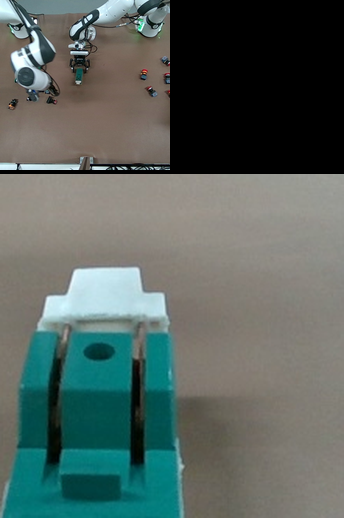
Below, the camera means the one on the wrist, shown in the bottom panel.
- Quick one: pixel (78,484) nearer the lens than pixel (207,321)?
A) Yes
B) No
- A) Yes
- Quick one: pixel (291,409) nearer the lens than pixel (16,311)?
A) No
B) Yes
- B) Yes
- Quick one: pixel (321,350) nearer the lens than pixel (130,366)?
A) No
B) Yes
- A) No
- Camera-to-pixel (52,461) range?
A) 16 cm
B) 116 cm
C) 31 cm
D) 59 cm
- A) 16 cm
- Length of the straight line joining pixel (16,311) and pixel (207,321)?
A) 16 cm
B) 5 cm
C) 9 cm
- C) 9 cm
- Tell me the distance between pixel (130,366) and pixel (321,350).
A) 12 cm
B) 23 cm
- A) 12 cm
